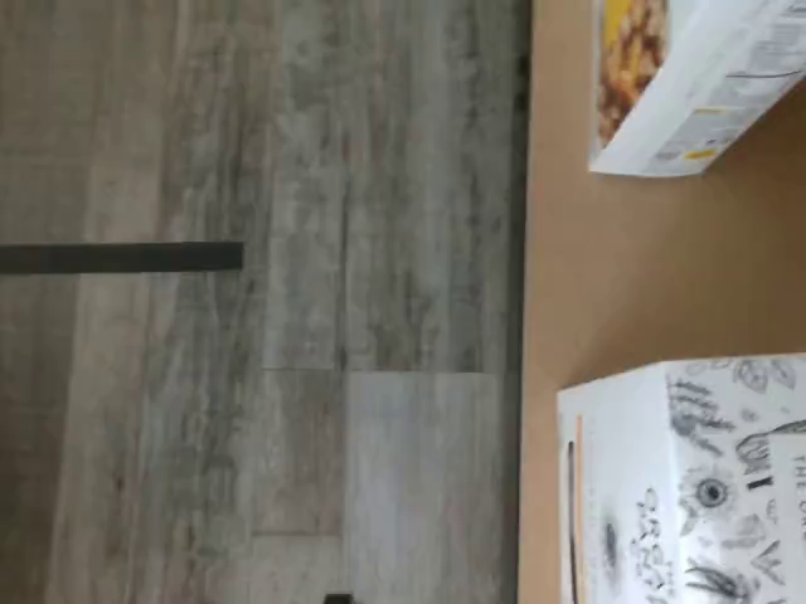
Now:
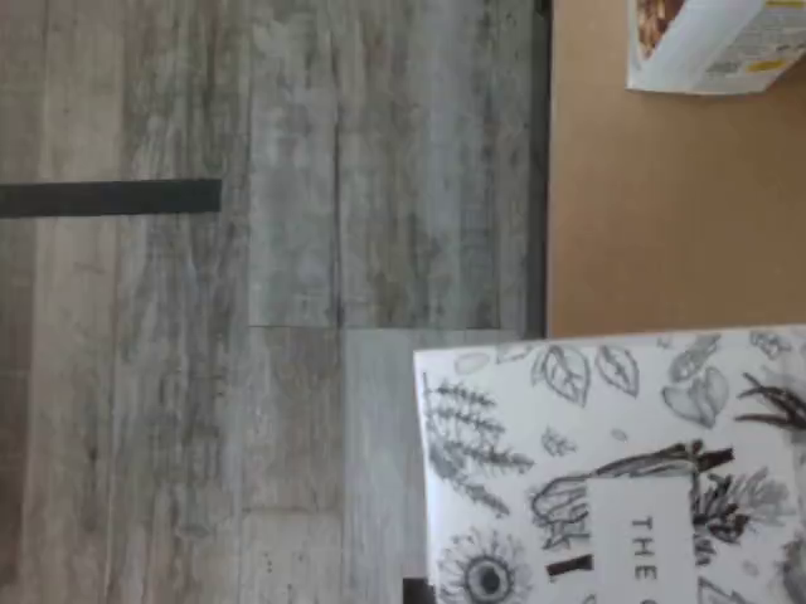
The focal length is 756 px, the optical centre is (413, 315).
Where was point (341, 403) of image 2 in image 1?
[344, 438]
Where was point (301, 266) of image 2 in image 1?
[311, 317]
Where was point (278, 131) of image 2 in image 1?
[295, 202]
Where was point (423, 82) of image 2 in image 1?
[419, 163]
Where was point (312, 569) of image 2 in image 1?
[315, 589]
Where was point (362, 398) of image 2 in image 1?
[362, 434]
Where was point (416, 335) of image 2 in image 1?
[410, 377]
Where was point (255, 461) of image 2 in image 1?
[265, 490]
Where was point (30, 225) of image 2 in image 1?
[73, 281]
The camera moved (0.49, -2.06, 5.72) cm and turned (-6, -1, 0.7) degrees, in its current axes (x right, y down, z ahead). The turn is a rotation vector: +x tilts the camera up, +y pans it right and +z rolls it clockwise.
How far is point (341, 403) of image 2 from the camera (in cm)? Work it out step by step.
In image 1: (344, 438)
Lens distortion: small
Corrected for the turn = (344, 438) rotated by (6, 1, -0.7) degrees = (359, 358)
Shift in y = 358 − 403 = -45 px
Pixels from centre = 358 − 315 = 43 px
Depth = (focal length × move down − pixels from centre × move ahead) ÷ shift = (756 × (-2.06) − 43 × 5.72) ÷ (-45) = (-1557.36 − 245.96) ÷ (-45) = -1803.32 ÷ (-45) = 40.1 cm
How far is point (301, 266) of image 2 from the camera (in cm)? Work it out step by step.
In image 1: (311, 317)
Lens distortion: small
Corrected for the turn = (311, 317) rotated by (6, 1, -0.7) degrees = (323, 239)
Shift in y = 239 − 266 = -27 px
Pixels from centre = 239 − 315 = -76 px
Depth = (focal length × move down − pixels from centre × move ahead) ÷ shift = (756 × (-2.06) − (-76) × 5.72) ÷ (-27) = (-1557.36 − (-434.72)) ÷ (-27) = -1122.64 ÷ (-27) = 41.6 cm
